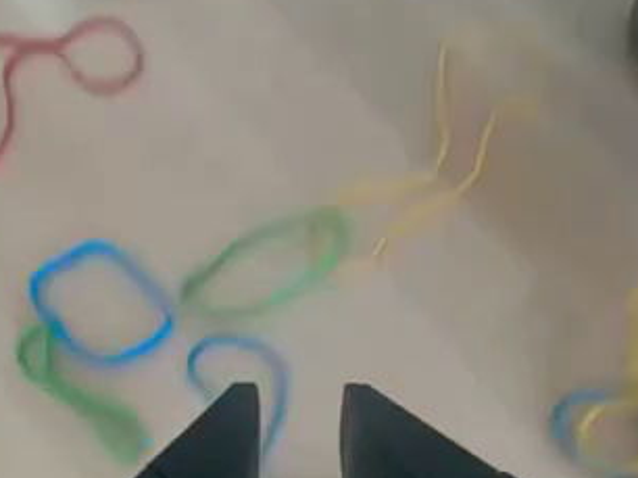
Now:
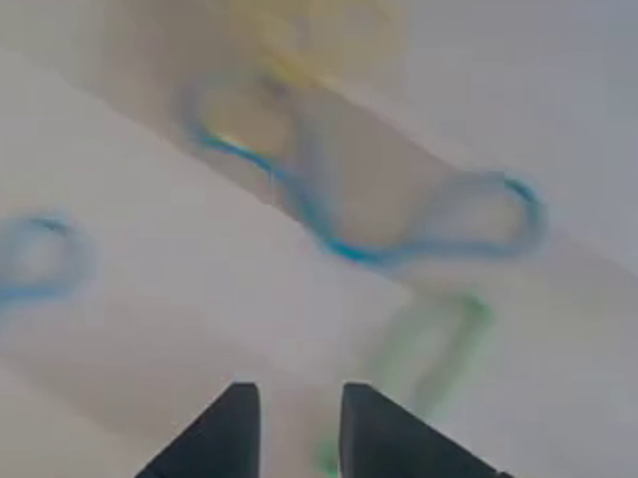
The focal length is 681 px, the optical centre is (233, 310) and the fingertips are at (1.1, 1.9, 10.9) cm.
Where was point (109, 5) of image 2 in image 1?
[512, 308]
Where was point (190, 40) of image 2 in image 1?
[575, 356]
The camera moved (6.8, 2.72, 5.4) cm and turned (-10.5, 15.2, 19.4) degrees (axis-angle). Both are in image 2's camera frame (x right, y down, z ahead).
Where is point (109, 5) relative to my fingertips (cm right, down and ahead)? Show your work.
In image 1: (512, 308)
Lens distortion: small
Corrected for the turn = (512, 308) rotated by (10.5, -15.2, -19.4) degrees = (289, 128)
Disparity in x = 289 − 109 = 180 px
Pixels from centre = 289 − 233 = 56 px
Depth = (focal length × move right − pixels from centre × move ahead) / disparity = (681 × 6.8 − 56 × 5.4) / 180 = (4630.8 − 302.4) / 180 = 4328.4 / 180 = 24.0 cm
Right of the camera = (x − centre x) × depth / focal length = (109 − 233) × 24.0 / 681 = -4.4 cm
Down from the camera = (y − centre y) × depth / focal length = (5 − 310) × 24.0 / 681 = -10.7 cm
From the fingertips = (right, down, depth) − fingertips = (-4.4, -10.7, 24.0) − (1.1, 1.9, 10.9) = (-5.5, -12.6, 13.1) cm
Between the fingers? no
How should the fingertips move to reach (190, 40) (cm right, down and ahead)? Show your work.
In image 1: (575, 356)
Lens distortion: small
Corrected for the turn = (575, 356) rotated by (10.5, -15.2, -19.4) degrees = (354, 155)
Disparity in x = 354 − 190 = 164 px
Pixels from centre = 354 − 233 = 121 px
Depth = (focal length × move right − pixels from centre × move ahead) / disparity = (681 × 6.8 − 121 × 5.4) / 164 = (4630.8 − 653.4) / 164 = 3977.4 / 164 = 24.3 cm
Right of the camera = (x − centre x) × depth / focal length = (190 − 233) × 24.3 / 681 = -1.5 cm
Down from the camera = (y − centre y) × depth / focal length = (40 − 310) × 24.3 / 681 = -9.6 cm
From the fingertips = (right, down, depth) − fingertips = (-1.5, -9.6, 24.3) − (1.1, 1.9, 10.9) = (-2.6, -11.5, 13.4) cm
Between the fingers? no
